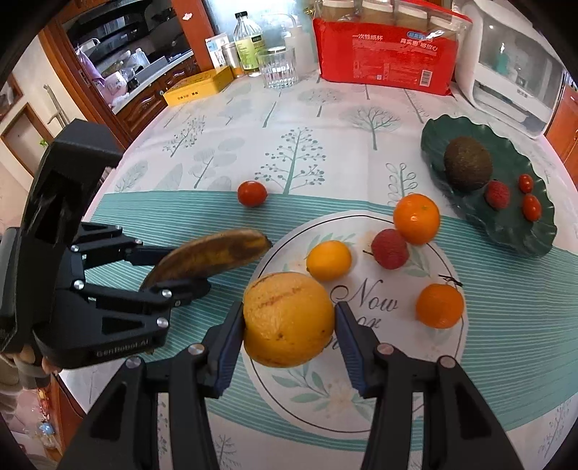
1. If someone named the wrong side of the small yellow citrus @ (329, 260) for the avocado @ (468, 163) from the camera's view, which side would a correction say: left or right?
right
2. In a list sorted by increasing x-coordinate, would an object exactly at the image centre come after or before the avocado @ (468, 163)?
before
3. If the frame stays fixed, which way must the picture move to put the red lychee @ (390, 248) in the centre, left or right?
left
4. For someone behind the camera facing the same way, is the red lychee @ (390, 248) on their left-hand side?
no
